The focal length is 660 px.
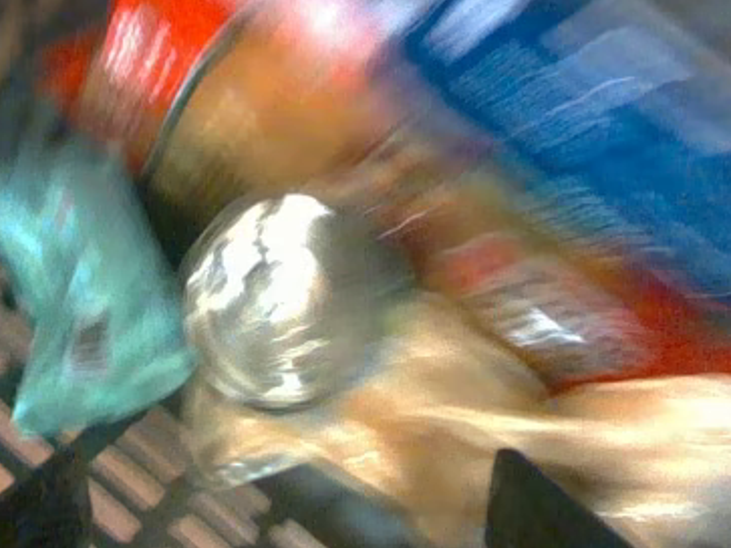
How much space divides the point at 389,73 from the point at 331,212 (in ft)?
0.20

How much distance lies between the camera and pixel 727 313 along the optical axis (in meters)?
0.26

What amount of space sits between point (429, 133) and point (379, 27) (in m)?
0.05

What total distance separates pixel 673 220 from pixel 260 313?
14.9 cm

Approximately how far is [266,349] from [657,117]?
0.16 m

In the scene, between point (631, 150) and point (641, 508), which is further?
point (641, 508)

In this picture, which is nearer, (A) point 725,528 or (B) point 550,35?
(B) point 550,35

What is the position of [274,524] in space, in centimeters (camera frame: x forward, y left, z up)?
(26.3, 3.7, -10.0)

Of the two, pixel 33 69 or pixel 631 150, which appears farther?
pixel 33 69

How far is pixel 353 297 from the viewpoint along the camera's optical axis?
0.755ft

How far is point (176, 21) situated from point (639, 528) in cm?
27.0

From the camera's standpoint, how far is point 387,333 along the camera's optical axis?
0.24 metres

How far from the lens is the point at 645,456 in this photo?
0.25 meters

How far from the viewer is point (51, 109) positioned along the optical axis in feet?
0.88

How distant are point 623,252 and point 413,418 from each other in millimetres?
101

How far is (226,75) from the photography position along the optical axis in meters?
0.25

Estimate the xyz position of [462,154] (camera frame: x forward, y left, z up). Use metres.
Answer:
(0.261, -0.037, 0.047)

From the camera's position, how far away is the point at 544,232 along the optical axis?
0.26 m

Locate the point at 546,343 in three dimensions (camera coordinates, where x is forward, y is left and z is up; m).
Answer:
(0.259, -0.068, -0.026)

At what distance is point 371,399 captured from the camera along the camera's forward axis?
249 millimetres

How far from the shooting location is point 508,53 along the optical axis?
0.23 metres
